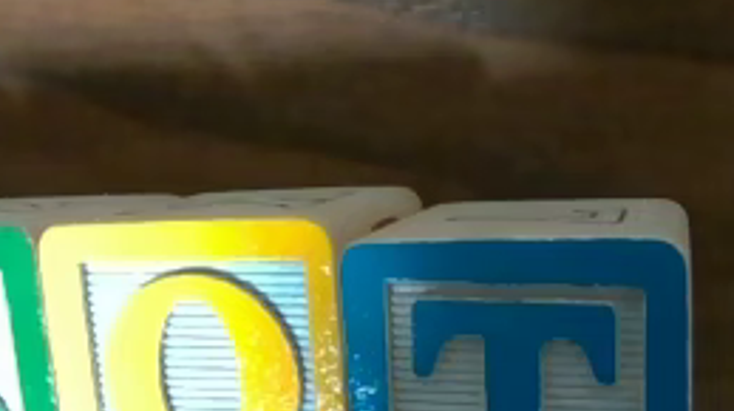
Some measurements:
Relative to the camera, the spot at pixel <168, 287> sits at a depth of 3 inches.
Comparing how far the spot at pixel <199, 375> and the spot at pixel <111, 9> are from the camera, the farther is the spot at pixel <111, 9>.
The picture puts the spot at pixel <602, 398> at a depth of 3 inches.
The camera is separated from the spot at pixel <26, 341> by 4 inches.
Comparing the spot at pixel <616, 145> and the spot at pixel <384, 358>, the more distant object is the spot at pixel <616, 145>.
